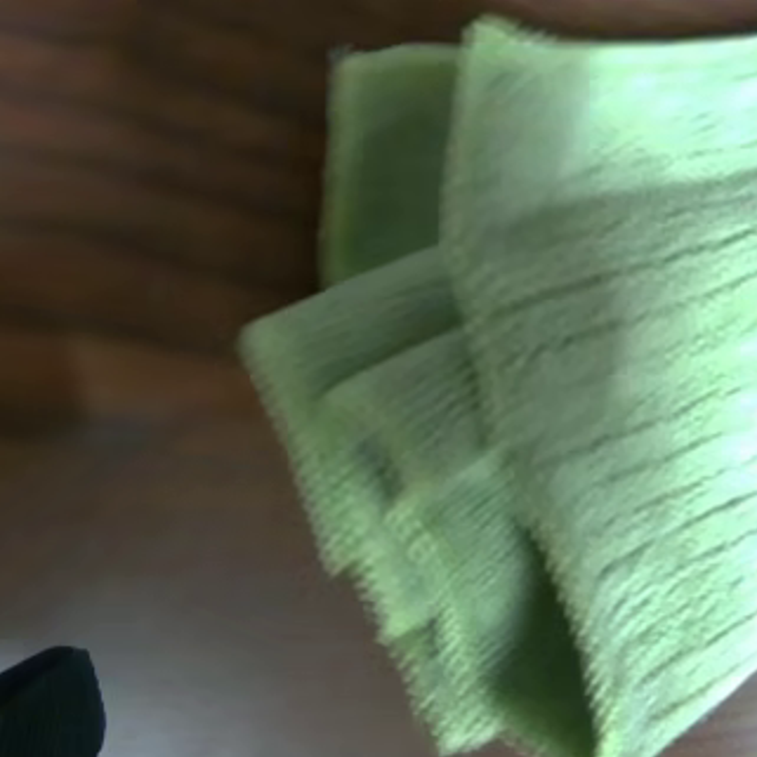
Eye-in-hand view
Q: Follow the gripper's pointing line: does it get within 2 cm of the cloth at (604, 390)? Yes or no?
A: No.
